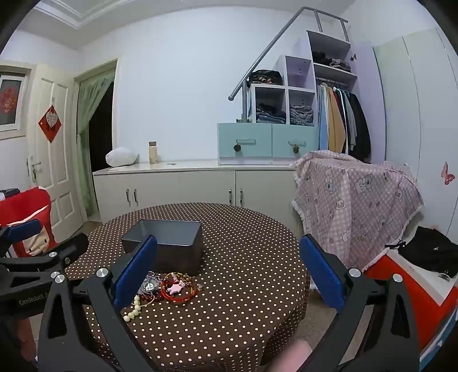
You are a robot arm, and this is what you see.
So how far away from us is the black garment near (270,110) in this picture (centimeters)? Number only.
126.0

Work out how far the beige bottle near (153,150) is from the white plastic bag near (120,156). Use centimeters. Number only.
31.9

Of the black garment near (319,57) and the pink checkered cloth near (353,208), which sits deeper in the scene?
black garment

